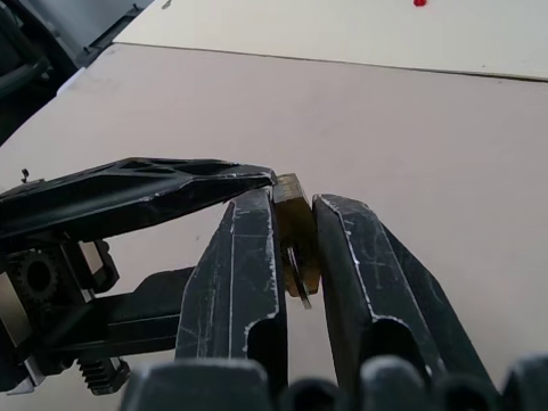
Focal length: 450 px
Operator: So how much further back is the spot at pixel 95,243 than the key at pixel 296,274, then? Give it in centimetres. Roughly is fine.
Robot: About 4 cm.
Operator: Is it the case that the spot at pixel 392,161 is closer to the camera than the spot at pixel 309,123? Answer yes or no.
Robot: Yes.
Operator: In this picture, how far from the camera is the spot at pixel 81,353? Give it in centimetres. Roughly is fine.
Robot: About 14 cm.
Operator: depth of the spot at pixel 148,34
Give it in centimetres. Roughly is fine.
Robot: About 55 cm.
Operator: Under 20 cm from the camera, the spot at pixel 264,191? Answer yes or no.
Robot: Yes.
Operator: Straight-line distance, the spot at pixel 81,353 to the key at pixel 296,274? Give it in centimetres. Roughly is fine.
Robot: About 7 cm.
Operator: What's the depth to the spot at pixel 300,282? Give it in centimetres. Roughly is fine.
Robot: About 12 cm.
